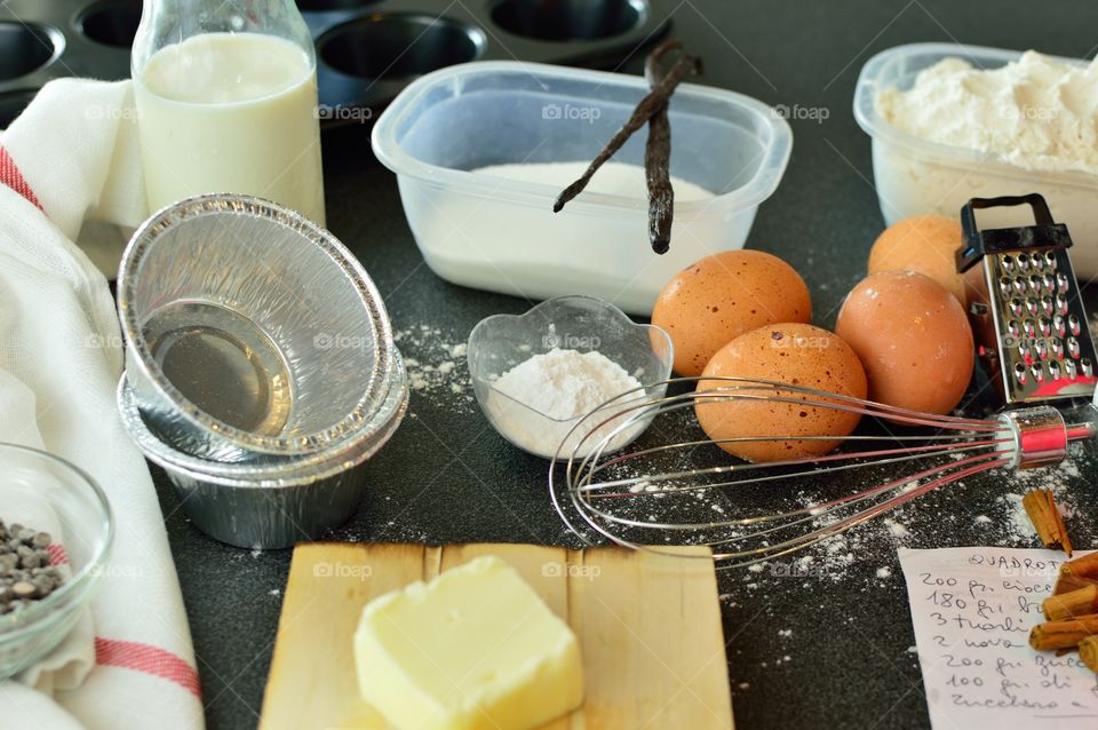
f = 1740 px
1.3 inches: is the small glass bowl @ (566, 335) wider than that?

yep

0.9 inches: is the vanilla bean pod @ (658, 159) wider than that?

nope

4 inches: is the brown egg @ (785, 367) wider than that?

nope

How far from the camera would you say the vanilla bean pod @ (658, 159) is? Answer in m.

Approximately 0.607 metres.

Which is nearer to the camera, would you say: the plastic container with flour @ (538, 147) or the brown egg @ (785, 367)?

The brown egg is closest.

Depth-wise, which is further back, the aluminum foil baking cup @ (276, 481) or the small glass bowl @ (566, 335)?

The farther one is the small glass bowl.

